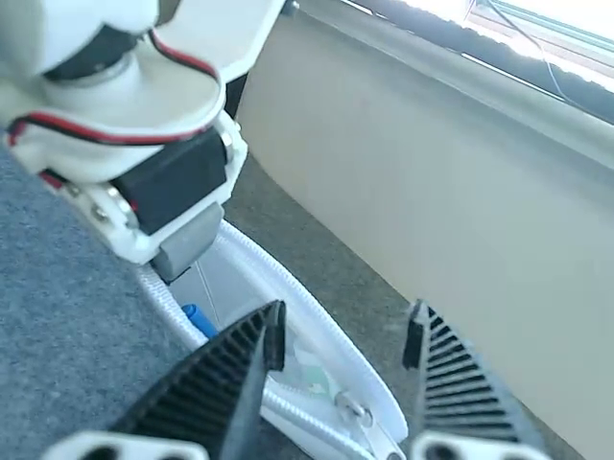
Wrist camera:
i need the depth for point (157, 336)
About 33.7 cm from the camera.
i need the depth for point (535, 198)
About 41.1 cm from the camera.
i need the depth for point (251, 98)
About 66.2 cm from the camera.
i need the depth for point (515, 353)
About 44.2 cm from the camera.
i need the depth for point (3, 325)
About 29.5 cm from the camera.
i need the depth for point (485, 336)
About 46.1 cm from the camera.
